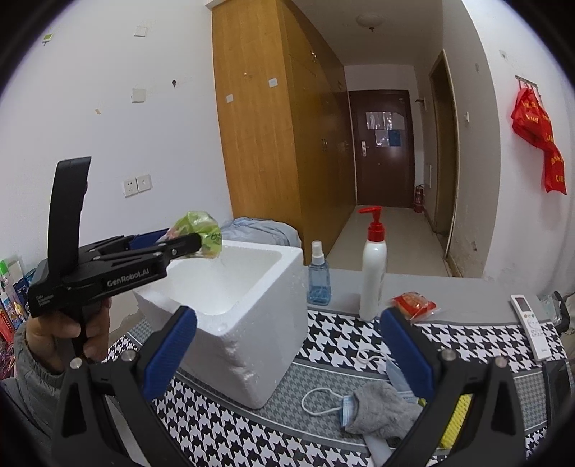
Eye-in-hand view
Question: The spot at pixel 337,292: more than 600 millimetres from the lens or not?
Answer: nope

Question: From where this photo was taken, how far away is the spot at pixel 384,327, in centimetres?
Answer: around 10.0 centimetres

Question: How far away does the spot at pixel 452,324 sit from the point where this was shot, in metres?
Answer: around 0.300 metres

